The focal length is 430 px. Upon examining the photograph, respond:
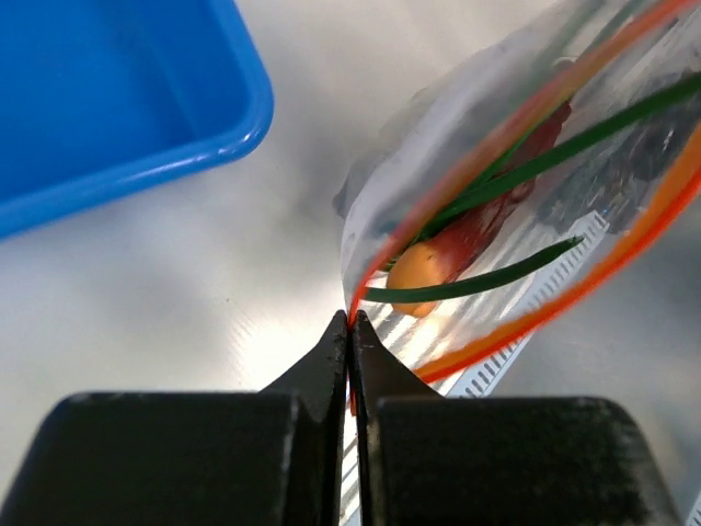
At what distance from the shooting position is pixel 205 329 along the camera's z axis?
36.1 centimetres

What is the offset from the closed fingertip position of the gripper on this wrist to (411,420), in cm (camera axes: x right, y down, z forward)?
(0.6, -0.6, -11.6)

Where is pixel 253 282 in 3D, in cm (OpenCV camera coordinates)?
(-8.9, 1.4, 37.8)

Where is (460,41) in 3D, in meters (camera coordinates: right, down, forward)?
(0.121, -0.256, 0.483)

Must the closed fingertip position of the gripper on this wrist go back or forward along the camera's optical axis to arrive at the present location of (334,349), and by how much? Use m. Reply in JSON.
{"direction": "back", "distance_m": 0.044}

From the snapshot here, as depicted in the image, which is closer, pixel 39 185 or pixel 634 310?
pixel 39 185

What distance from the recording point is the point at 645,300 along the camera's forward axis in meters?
0.546

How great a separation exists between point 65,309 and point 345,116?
0.977 feet

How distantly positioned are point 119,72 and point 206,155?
0.176m

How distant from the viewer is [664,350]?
54.9 cm

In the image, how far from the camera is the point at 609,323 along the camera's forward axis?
1.706 ft

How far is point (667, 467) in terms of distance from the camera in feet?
1.743

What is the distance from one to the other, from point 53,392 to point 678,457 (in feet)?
2.273

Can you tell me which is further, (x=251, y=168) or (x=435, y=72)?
(x=435, y=72)

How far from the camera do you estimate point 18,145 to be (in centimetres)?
32.4

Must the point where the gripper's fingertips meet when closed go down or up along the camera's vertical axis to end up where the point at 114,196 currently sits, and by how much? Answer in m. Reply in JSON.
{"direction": "up", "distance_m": 0.057}

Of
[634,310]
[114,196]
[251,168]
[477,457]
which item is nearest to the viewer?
[477,457]

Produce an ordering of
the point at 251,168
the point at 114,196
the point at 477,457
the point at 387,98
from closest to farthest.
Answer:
the point at 477,457, the point at 114,196, the point at 251,168, the point at 387,98

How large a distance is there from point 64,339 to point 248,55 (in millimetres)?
251

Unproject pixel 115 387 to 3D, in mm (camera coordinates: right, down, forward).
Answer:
(-188, 95, 334)

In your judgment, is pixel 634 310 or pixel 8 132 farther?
pixel 634 310

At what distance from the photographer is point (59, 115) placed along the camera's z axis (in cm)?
33.6

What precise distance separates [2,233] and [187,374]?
174 mm

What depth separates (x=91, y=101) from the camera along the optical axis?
0.345 meters

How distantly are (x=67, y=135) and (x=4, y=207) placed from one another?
0.146 meters

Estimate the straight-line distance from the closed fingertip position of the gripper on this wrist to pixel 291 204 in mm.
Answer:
265

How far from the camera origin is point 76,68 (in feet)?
1.129
